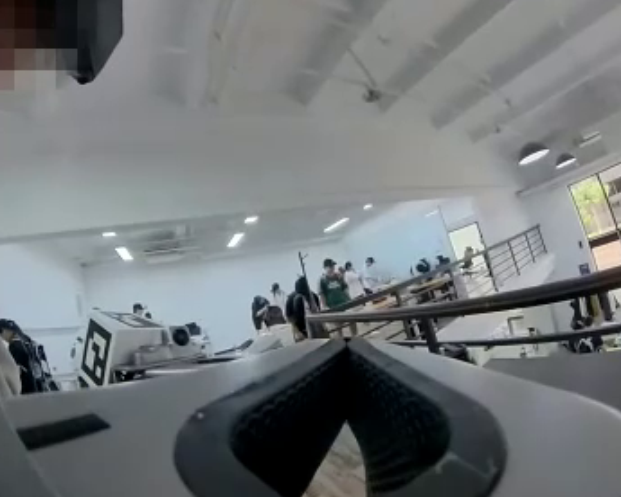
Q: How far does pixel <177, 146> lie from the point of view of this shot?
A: about 8.4 feet
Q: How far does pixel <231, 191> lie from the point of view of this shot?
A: about 9.0 feet
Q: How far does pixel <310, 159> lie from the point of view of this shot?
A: about 10.6 feet
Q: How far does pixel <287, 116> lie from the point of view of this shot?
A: about 10.4 feet
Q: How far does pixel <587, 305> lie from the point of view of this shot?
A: about 14.9 feet
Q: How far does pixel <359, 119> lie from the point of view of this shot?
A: about 12.1 feet
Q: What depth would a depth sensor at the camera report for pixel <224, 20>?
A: about 5.5 feet
